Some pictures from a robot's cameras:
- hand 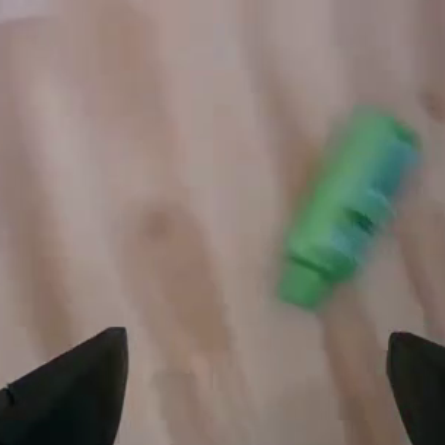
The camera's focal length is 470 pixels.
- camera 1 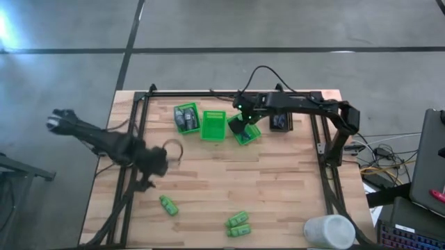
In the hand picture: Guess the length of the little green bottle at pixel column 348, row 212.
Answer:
Somewhere around 9.8 cm.
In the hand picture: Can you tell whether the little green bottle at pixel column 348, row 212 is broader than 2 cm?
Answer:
Yes
